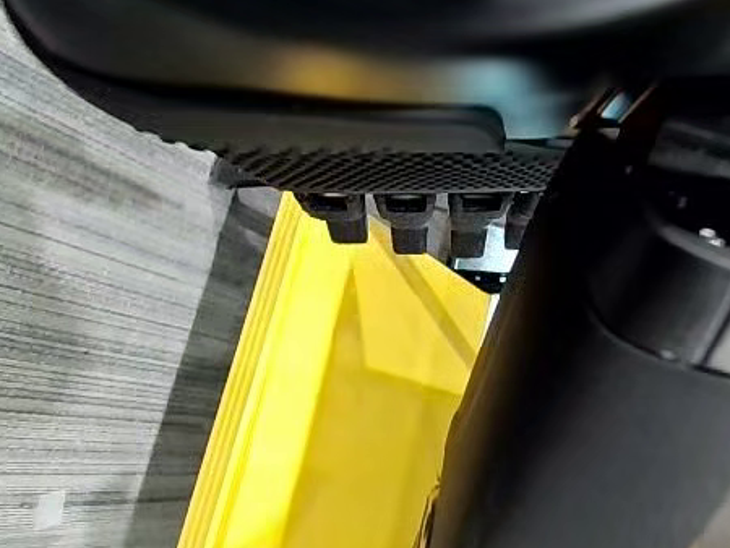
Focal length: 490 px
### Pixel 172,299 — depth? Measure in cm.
Approx. 67.5 centimetres

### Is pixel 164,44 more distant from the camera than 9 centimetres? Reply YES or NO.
NO

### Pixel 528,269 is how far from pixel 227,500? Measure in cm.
Approx. 51.8 centimetres

